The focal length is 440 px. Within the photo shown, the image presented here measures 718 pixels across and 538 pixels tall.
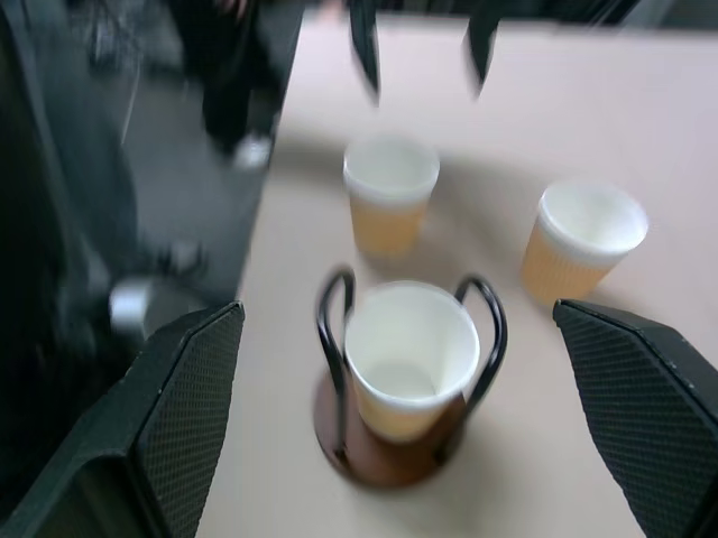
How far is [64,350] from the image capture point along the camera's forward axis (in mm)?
381

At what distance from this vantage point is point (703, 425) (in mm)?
60

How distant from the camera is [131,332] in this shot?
1.543ft

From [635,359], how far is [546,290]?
298 millimetres

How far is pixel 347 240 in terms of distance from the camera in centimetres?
40.7

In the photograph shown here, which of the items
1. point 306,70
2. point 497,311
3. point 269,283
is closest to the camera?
point 497,311

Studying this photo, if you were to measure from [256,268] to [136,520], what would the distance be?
12.98 inches

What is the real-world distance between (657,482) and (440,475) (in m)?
0.237

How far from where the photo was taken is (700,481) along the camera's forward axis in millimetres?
61

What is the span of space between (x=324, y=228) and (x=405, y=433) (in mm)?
209

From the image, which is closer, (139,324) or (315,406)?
(315,406)

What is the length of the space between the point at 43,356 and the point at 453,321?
1.046ft

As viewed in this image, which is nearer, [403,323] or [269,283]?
[403,323]

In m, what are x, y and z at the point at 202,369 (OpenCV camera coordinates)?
(-0.026, 0.018, 0.077)

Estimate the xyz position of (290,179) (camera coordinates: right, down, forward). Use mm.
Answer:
(-65, -93, 457)

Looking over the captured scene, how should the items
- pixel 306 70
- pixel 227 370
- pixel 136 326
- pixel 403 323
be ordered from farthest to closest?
1. pixel 306 70
2. pixel 136 326
3. pixel 403 323
4. pixel 227 370

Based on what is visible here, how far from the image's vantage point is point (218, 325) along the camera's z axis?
0.086 m

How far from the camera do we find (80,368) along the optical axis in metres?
0.394

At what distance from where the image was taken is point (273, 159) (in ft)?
1.562

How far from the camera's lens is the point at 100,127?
2.821 ft

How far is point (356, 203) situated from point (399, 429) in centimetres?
17.0

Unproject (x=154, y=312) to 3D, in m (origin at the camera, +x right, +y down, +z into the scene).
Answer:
(-0.221, 0.048, 0.488)

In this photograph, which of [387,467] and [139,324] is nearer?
[387,467]
